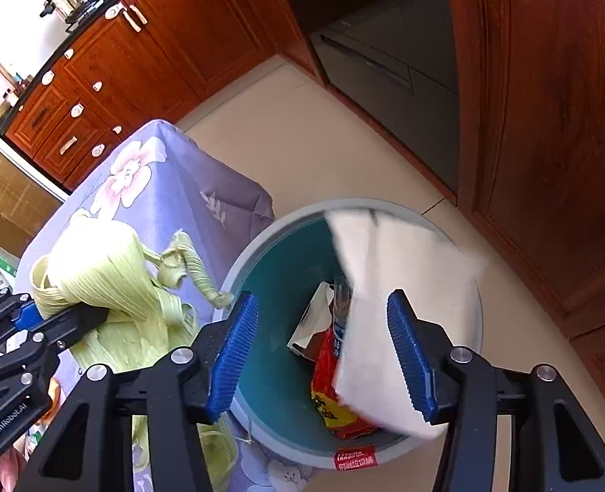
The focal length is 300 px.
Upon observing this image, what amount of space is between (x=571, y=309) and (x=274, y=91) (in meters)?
1.25

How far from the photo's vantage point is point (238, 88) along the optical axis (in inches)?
49.03

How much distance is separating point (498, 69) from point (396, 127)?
418 mm

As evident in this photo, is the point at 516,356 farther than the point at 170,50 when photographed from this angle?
No

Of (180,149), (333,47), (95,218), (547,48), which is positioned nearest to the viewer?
(547,48)

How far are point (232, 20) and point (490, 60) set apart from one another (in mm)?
1176

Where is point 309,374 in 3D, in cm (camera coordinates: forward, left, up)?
(37.7, -0.7, -17.0)

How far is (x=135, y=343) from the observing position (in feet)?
0.45

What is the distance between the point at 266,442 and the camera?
0.21 meters

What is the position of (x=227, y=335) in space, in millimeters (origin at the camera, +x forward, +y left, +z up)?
(90, 23, -28)

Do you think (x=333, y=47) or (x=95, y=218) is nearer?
(x=95, y=218)

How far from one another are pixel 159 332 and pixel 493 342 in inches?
23.78

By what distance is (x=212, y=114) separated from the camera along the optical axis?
1.27 meters

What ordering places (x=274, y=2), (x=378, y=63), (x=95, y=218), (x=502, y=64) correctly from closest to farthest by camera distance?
(x=502, y=64), (x=95, y=218), (x=378, y=63), (x=274, y=2)

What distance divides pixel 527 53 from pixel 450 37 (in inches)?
4.41

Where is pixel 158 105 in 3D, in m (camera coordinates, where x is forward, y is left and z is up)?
(1.147, 0.661, 0.616)

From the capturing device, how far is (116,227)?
0.423 ft

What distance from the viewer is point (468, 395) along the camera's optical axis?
0.06 m

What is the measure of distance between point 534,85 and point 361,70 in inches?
18.27

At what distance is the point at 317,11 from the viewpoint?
52.7 centimetres

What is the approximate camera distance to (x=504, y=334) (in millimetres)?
497

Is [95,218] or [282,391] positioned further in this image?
[95,218]

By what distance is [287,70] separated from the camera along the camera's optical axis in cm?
119.5
